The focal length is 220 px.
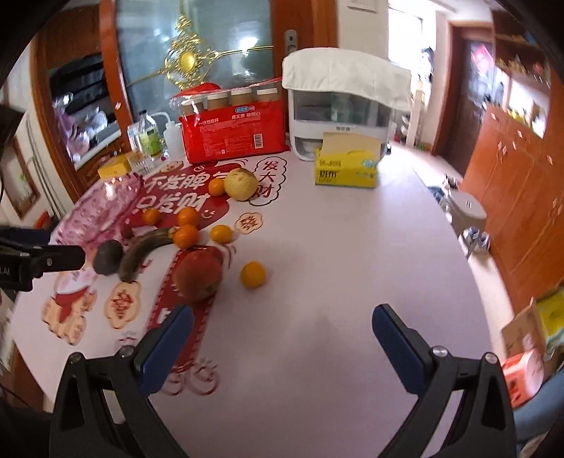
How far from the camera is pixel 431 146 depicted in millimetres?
2364

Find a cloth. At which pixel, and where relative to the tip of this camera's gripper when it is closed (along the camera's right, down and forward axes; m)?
(347, 72), offset (0.135, -0.400, 0.208)

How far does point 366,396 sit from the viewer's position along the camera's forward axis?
0.184m

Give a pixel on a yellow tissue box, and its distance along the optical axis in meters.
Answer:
[347, 165], 0.412 meters

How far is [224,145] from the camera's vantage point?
53.1 cm

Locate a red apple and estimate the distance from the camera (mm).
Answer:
(199,274), 248 mm

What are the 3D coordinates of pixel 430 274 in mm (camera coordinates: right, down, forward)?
(238, 51, 285)

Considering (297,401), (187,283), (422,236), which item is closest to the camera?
(297,401)

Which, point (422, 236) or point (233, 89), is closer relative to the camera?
point (422, 236)

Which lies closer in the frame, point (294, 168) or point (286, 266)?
point (286, 266)

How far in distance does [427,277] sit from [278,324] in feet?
0.789

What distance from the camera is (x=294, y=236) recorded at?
354 mm

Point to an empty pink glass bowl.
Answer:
[96,215]

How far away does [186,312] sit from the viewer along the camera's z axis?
0.106m

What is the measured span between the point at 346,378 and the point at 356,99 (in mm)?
528

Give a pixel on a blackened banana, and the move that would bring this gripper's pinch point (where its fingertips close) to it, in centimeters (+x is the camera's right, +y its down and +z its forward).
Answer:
[144, 254], offset (-25.4, -1.5, 20.6)

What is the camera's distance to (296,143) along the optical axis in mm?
502

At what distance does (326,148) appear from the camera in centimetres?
44.4

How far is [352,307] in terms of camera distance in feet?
0.867

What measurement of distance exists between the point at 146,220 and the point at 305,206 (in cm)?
32.5

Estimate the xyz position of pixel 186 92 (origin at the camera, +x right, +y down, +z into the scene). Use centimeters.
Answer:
(-26.5, -41.3, 44.2)

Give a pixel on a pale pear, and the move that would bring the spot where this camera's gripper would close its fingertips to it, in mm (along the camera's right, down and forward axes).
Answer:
(241, 184), offset (-79, -147, 262)

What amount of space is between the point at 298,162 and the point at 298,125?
0.104 meters
